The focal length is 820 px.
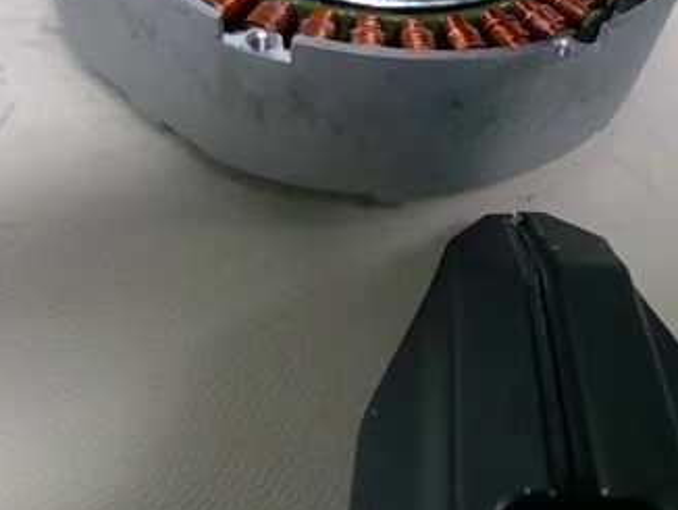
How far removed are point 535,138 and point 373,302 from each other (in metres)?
0.028

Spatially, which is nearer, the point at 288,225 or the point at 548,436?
the point at 548,436

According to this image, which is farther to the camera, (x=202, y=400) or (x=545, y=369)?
(x=202, y=400)

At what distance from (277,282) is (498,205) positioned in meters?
0.030

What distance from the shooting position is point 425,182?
0.101 m

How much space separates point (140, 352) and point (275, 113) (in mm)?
29

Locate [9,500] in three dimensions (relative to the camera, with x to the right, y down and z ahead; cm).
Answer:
(-3.1, 2.3, 8.4)

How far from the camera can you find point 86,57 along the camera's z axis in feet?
0.358

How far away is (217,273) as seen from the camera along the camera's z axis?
9.7 centimetres

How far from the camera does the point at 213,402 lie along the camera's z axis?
0.089m

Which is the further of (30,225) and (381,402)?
(30,225)

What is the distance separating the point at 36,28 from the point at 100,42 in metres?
0.020

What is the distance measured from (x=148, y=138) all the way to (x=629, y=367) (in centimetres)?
6.9

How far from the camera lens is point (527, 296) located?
0.227ft

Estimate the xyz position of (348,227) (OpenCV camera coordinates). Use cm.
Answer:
(0.1, -0.3, 10.2)

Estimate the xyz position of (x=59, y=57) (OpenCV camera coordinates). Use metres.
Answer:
(-0.037, -0.027, 0.112)

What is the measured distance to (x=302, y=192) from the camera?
0.340 feet

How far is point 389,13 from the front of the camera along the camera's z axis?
93 mm

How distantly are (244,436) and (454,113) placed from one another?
41 millimetres

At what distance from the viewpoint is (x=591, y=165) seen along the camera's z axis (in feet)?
0.361

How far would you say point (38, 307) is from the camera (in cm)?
9.4
